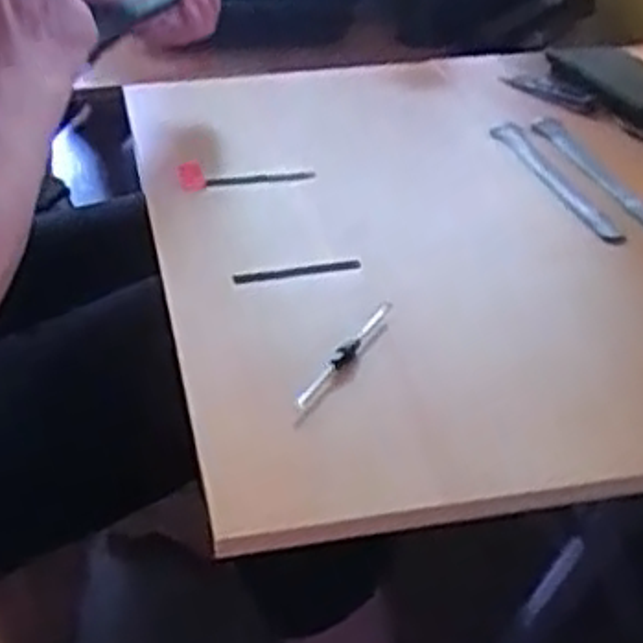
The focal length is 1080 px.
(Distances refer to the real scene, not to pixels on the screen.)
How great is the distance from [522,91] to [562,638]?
53.9 centimetres

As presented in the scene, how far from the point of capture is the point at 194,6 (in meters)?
1.085

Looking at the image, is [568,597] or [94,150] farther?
[94,150]

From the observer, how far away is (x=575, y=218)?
813 mm

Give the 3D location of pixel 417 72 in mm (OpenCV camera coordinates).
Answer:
(106, -276, 1192)

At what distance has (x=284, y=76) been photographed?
1.130 m

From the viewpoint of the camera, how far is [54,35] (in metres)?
0.724

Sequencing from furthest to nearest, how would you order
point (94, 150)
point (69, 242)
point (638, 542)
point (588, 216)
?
point (94, 150), point (638, 542), point (69, 242), point (588, 216)

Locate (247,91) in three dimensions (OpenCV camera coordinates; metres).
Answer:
(-0.078, -0.243, 1.130)

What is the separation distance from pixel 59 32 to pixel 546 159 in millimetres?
419

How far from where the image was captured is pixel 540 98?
107.7 centimetres

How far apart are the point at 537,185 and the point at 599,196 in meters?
0.050

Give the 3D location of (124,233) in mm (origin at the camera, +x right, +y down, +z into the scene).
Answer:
(-166, -75, 907)

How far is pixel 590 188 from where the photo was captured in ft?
2.785

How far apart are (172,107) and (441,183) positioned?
38.7 cm

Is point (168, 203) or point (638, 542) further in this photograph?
point (638, 542)

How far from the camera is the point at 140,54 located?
1.139m

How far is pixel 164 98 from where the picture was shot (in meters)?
1.098

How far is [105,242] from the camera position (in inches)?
36.11

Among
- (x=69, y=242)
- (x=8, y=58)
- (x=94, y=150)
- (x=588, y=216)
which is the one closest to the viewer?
(x=8, y=58)

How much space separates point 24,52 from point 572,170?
451 mm

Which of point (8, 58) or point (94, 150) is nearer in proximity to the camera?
point (8, 58)
